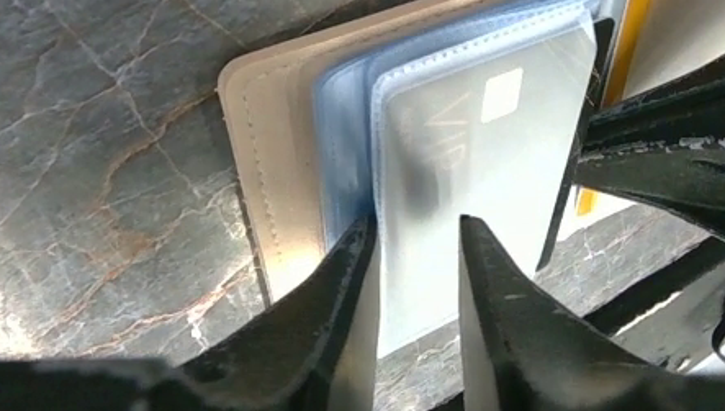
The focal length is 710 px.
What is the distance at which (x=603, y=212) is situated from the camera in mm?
224

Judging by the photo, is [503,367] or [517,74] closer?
[503,367]

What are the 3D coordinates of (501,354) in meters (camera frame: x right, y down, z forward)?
(0.016, 0.016, 0.079)

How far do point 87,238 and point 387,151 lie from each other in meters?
0.055

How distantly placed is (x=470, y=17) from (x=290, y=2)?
3.8 centimetres

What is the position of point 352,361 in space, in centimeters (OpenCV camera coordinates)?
(-0.1, 1.9, 9.1)

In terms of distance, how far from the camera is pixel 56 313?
0.135 meters

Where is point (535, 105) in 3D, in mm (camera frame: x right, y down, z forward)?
(37, -21, 146)

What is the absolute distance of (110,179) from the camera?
0.121m

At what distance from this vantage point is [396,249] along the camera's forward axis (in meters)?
0.159

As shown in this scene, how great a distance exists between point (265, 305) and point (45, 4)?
0.286 feet

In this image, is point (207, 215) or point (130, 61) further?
point (207, 215)

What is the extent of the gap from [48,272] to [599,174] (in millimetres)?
121

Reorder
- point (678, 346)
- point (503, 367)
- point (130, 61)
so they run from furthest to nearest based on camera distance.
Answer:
point (678, 346), point (130, 61), point (503, 367)

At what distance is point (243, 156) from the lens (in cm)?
13.1

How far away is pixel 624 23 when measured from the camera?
156mm

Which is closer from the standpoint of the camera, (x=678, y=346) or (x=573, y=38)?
(x=573, y=38)

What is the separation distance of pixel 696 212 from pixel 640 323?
0.550 ft

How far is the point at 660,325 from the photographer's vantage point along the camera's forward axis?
33.8 cm

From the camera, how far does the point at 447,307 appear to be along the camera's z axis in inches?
7.36

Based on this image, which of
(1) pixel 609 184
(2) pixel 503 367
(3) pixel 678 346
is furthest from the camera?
(3) pixel 678 346

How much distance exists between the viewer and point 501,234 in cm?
17.5
